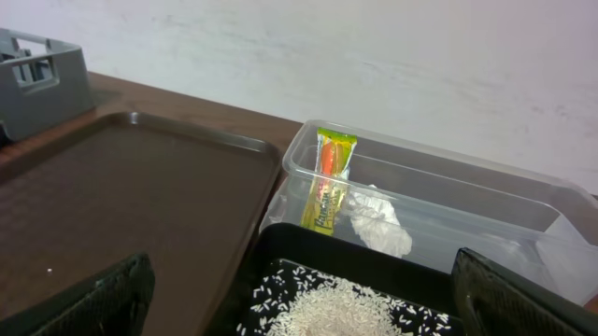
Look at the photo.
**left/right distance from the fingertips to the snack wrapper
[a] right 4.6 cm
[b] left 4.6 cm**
a

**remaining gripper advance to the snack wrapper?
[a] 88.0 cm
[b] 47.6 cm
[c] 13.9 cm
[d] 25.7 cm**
d

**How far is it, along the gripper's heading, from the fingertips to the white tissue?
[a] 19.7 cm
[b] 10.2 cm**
a

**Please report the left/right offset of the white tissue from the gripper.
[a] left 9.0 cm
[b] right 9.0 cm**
b

